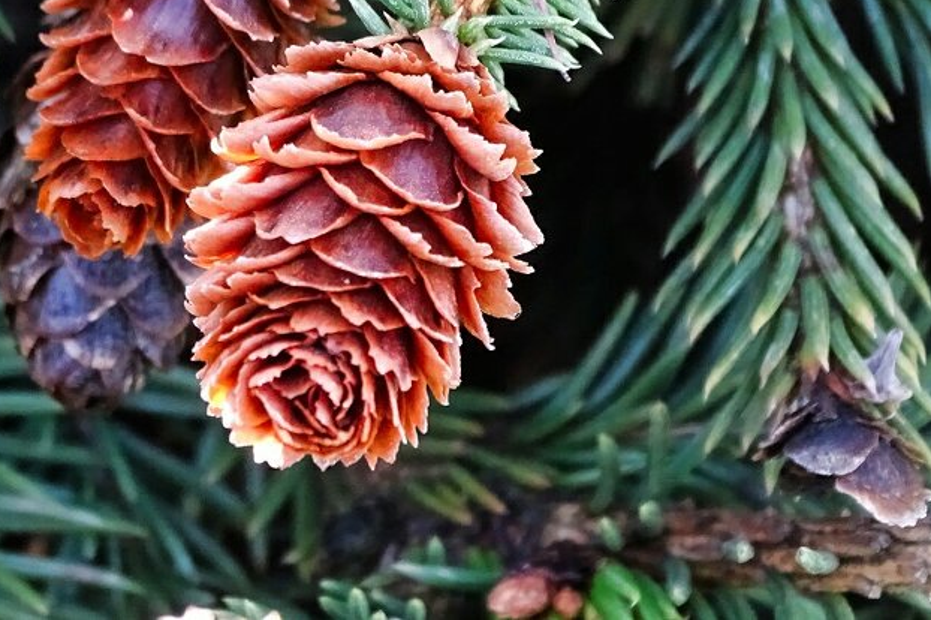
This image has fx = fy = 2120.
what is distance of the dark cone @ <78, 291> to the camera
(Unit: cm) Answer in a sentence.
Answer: Relative to the camera, the dark cone @ <78, 291> sits at a depth of 21.2 cm.
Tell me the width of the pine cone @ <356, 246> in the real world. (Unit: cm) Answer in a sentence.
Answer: From the image, the width of the pine cone @ <356, 246> is estimated at 2.8 cm.
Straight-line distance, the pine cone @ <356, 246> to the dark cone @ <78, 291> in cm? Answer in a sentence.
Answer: Going straight from the pine cone @ <356, 246> to the dark cone @ <78, 291> covers 4.2 cm.
